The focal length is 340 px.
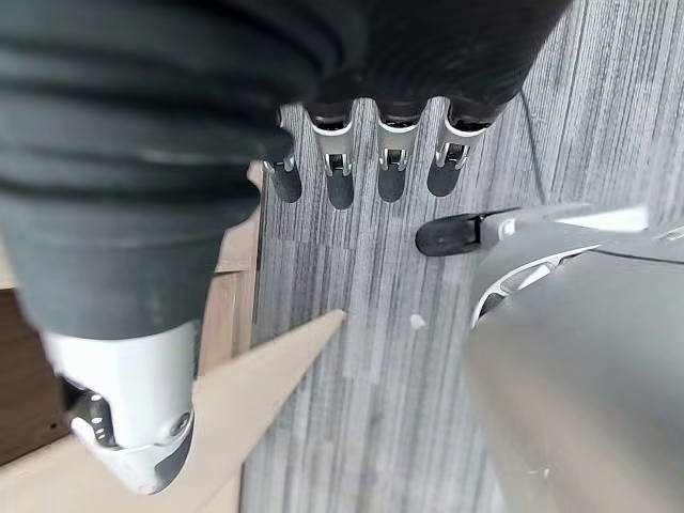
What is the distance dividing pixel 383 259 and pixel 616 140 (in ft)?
1.319

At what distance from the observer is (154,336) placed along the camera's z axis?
0.176ft

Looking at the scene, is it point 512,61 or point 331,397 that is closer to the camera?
point 512,61

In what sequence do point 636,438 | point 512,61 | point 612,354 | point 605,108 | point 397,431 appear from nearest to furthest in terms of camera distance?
point 512,61, point 636,438, point 612,354, point 605,108, point 397,431

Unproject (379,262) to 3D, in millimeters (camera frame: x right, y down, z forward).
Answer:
(103, -18, 626)

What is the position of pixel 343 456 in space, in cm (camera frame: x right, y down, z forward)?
(3.8, 38.5, 69.4)

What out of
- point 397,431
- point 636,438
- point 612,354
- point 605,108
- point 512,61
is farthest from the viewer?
point 397,431

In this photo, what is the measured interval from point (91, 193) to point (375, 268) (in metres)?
0.602

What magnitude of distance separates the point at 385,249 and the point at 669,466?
0.546 m

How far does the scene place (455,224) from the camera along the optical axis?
56.3 cm

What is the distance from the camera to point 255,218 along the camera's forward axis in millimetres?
654

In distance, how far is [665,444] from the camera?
0.087 m

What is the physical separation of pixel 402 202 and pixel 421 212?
38 mm

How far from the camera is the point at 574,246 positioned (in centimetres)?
18.4

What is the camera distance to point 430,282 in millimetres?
608

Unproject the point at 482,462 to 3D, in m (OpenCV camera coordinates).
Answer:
(0.294, 0.356, 0.623)

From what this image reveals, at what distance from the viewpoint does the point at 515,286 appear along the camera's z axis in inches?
7.50

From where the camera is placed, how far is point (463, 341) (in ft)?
1.979

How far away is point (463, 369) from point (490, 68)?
62.4cm

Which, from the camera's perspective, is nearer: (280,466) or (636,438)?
(636,438)

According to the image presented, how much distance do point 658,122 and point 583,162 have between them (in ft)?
0.382

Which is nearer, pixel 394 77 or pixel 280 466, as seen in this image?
pixel 394 77

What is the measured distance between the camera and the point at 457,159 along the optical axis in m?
0.154
